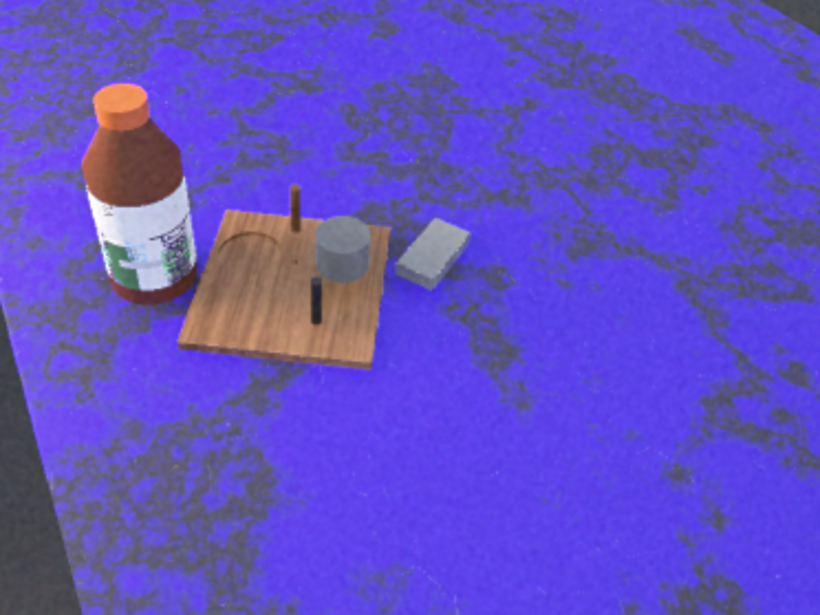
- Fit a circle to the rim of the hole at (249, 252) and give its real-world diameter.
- 45mm
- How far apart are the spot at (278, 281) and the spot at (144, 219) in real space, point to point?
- 107mm
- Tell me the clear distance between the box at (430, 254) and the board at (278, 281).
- 7mm
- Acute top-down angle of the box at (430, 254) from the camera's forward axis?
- 25°
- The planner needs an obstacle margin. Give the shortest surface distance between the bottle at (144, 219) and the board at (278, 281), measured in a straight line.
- 6mm
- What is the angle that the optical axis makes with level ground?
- 48°
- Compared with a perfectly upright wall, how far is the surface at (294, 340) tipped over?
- 90°
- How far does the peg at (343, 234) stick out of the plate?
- 29mm
